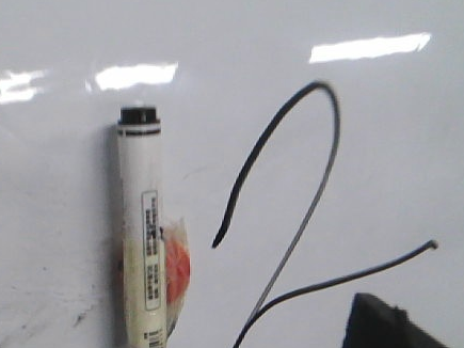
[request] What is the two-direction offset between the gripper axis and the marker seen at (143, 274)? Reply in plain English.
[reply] You'd move 9 millimetres to the left and 27 millimetres down.
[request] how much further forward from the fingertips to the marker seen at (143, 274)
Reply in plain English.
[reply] Roughly 67 millimetres.
